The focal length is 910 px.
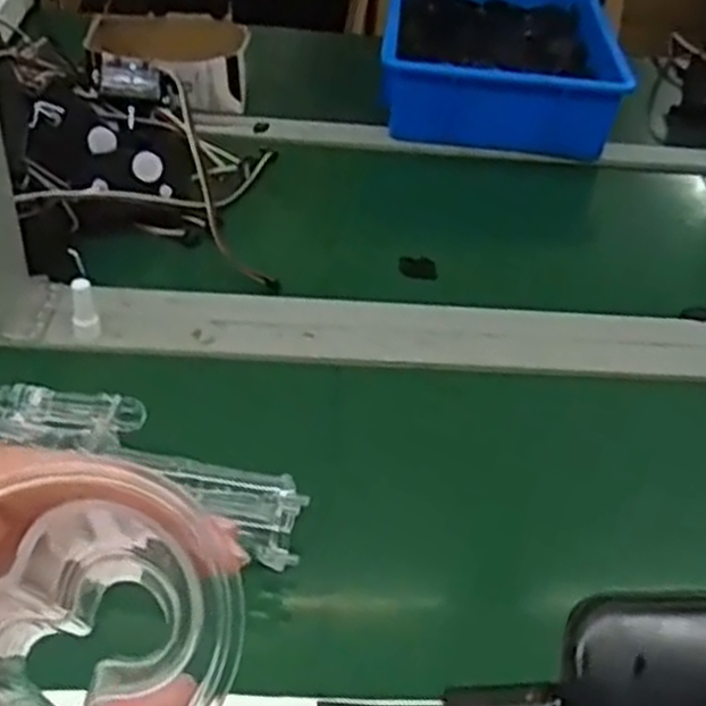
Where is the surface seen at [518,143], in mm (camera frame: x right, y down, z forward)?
(185, -233, 1030)

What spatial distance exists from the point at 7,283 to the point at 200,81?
38.2 cm

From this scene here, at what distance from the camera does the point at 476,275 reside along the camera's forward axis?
43.43 inches

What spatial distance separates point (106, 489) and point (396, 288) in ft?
3.033

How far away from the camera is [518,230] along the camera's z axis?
109.0cm

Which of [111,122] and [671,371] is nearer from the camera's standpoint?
[671,371]

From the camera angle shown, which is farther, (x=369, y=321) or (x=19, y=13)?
(x=19, y=13)

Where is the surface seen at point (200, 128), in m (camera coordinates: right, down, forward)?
(-0.156, -0.229, 0.956)

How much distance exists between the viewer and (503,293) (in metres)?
1.112

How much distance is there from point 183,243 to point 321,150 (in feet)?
0.761

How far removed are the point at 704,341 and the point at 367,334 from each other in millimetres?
301

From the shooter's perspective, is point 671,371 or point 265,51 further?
point 265,51

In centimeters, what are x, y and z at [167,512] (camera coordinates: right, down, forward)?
(-3.9, 3.3, 19.0)

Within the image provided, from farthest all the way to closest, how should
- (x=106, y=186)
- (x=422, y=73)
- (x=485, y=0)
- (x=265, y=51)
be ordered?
(x=265, y=51), (x=485, y=0), (x=422, y=73), (x=106, y=186)

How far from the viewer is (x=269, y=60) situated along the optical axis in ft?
5.107

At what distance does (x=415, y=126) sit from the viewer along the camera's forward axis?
1.039 metres

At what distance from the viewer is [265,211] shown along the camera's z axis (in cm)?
103.5

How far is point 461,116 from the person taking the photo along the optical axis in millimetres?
1025

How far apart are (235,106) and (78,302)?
41.8cm

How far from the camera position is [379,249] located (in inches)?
42.62

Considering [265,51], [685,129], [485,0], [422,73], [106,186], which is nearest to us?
[106,186]

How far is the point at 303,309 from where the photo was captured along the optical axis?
0.784 m

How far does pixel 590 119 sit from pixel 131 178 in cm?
50.4
